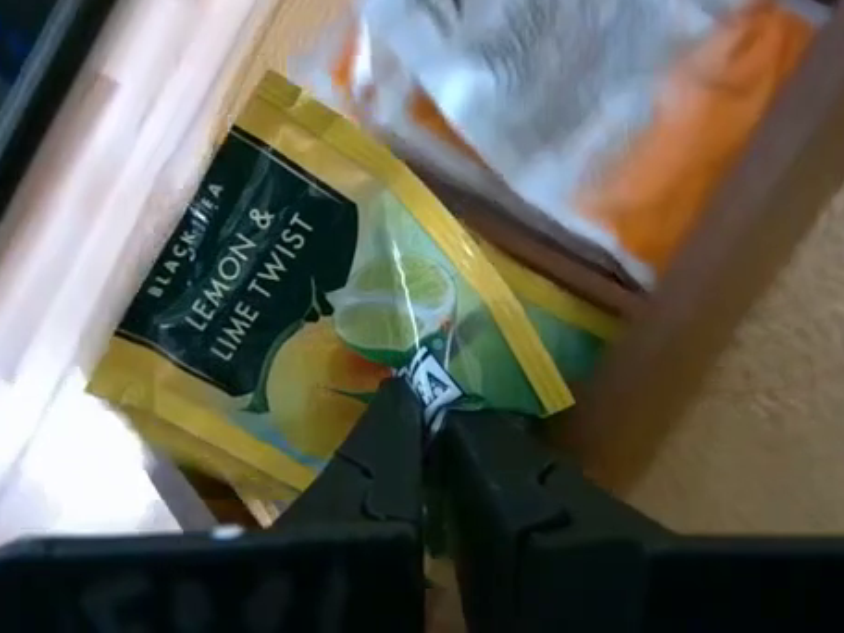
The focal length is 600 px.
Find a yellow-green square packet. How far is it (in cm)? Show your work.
Location: (324, 287)
Opposite edges: (262, 479), (439, 206)
Apparent size = sqrt((439 - 262)**2 + (479 - 206)**2) = 325 px
Physical size ~ 6.0 cm
Distance from the camera = focal length * physical size / apparent size = 600 * 6.0 / 325 = 11.1 cm
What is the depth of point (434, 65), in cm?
12.2
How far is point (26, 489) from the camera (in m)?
0.282
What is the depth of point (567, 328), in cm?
12.1
